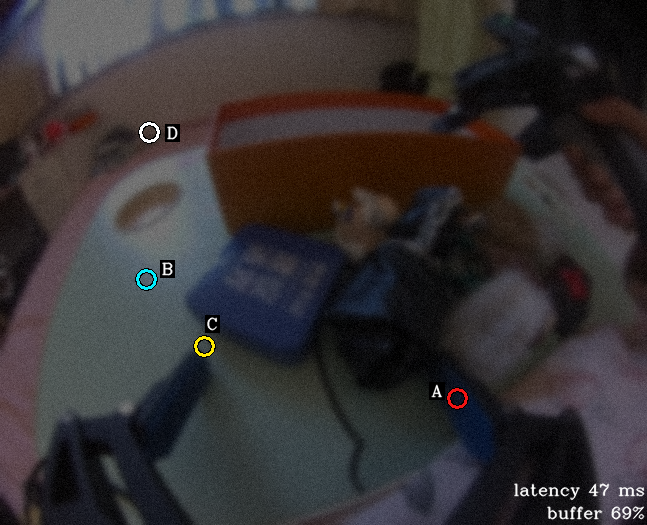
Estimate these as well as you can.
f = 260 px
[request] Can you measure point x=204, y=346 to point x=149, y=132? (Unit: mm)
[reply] 1451
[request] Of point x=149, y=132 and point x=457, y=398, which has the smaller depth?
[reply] point x=457, y=398
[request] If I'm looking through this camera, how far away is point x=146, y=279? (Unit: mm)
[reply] 137
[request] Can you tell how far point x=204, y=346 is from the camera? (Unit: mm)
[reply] 106
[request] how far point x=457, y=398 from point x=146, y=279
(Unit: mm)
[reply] 174
